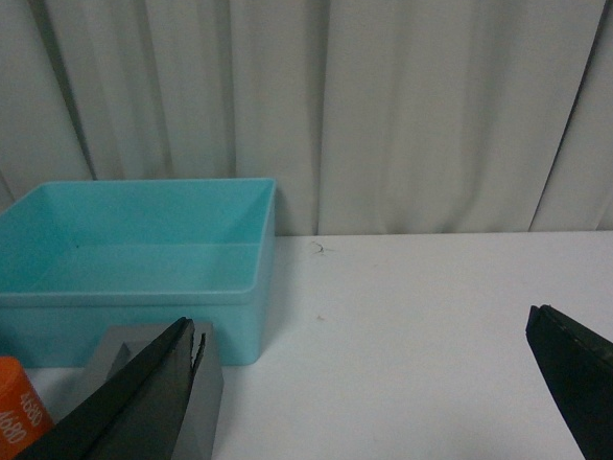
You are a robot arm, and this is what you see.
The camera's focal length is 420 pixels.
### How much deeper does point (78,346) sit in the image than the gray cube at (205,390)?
7.8 cm.

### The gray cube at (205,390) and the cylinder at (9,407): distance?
14.1 cm.

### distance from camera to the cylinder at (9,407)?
30.6 cm.

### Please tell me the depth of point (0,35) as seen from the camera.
46.1 cm.

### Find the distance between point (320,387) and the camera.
39.8 cm.

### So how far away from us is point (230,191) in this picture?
56.2 cm.

